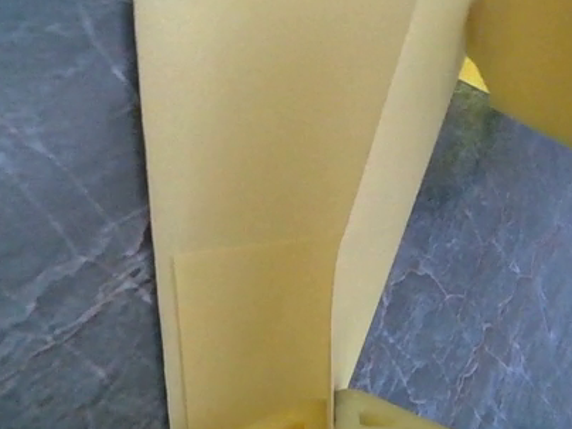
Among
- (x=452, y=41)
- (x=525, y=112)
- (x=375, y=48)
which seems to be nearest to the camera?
(x=525, y=112)

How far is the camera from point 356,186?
0.119 m

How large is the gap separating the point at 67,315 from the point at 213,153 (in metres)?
0.034

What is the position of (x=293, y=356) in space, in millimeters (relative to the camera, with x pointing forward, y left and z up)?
(103, -2, -26)

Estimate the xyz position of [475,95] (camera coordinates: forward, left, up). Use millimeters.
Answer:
(157, -55, 34)

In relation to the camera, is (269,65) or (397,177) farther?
(397,177)

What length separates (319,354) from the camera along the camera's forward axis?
0.352ft

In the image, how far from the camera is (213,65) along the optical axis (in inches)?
3.83

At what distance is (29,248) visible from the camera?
2.99 inches

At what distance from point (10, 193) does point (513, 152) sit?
0.471 ft

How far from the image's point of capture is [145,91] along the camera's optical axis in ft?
0.290

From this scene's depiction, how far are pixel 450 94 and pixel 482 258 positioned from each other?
0.046 meters

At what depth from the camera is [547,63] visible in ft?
0.232

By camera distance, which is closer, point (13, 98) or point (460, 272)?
point (13, 98)

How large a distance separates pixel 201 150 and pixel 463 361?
90mm

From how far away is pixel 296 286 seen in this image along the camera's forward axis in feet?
0.347

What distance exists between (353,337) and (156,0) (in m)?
0.073

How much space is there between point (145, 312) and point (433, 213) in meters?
0.080

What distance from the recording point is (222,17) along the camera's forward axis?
0.326ft

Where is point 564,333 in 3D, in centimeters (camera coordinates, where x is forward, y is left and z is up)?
(18.3, -9.6, -4.1)

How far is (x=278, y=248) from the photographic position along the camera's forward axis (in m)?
0.104

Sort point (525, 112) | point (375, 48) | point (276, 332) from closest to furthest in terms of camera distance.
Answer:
point (525, 112) → point (276, 332) → point (375, 48)

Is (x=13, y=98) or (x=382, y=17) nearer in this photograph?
(x=13, y=98)
